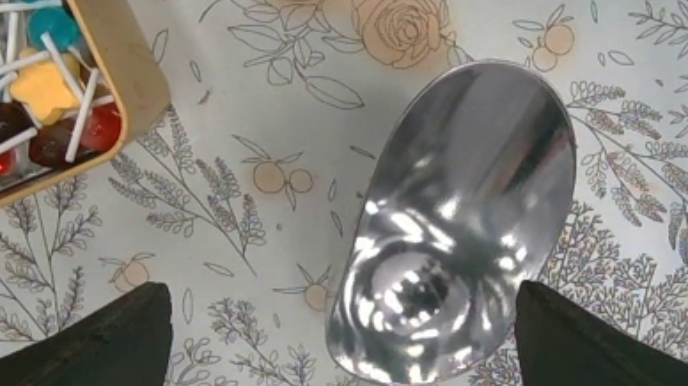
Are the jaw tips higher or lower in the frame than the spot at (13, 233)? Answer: lower
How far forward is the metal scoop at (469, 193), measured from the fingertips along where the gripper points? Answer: 4.1 centimeters
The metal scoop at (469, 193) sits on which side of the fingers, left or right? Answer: right
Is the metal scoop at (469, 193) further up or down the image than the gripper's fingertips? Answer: up
